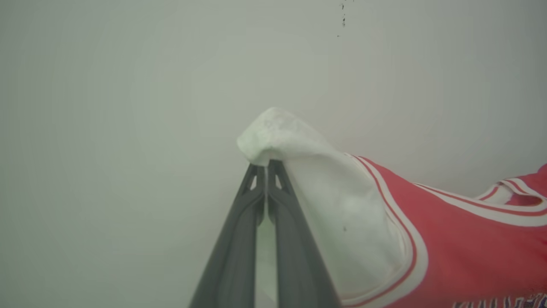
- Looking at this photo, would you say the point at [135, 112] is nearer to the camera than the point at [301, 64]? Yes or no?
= Yes.
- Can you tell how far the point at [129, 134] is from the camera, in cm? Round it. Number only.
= 30
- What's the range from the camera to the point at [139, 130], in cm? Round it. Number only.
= 30
